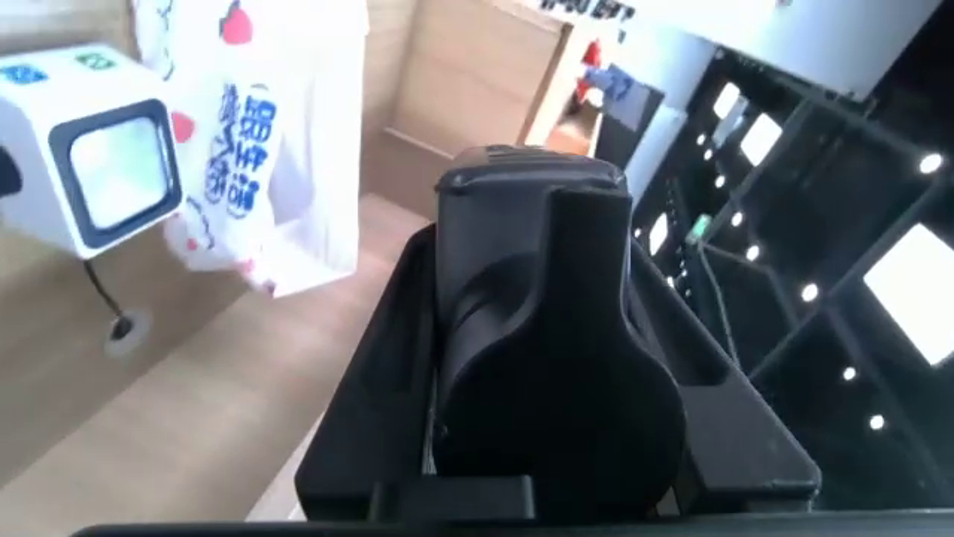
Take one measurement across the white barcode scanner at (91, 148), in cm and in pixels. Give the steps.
Actual size ≈ 13.6 cm
Edge pixels: (91, 45), (91, 258)
Size in the image = 258 − 45 = 213 px
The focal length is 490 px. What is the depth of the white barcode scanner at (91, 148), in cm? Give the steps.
Depth = focal length × actual size / size in the image = 490 × 13.6 / 213 = 31.3 cm
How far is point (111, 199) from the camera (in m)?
0.316
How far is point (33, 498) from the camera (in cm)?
39.4
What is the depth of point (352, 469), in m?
0.068
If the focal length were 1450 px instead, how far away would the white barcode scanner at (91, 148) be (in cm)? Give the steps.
Depth = focal length × actual size / size in the image = 1450 × 13.6 / 213 = 92.6 cm
